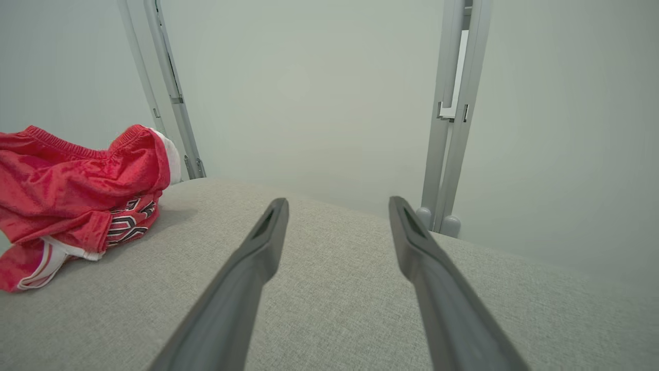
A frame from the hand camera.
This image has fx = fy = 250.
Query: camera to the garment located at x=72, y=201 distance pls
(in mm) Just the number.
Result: 300
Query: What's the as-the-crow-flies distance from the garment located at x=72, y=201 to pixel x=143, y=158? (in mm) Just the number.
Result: 94
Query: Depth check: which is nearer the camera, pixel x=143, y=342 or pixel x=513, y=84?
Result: pixel x=143, y=342
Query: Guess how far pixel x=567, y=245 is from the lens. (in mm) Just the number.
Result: 501
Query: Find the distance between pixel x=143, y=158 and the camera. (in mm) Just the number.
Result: 355
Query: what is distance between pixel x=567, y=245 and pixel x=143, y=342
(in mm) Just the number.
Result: 701
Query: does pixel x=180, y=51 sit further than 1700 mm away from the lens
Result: no
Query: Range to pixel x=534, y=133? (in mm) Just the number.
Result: 465
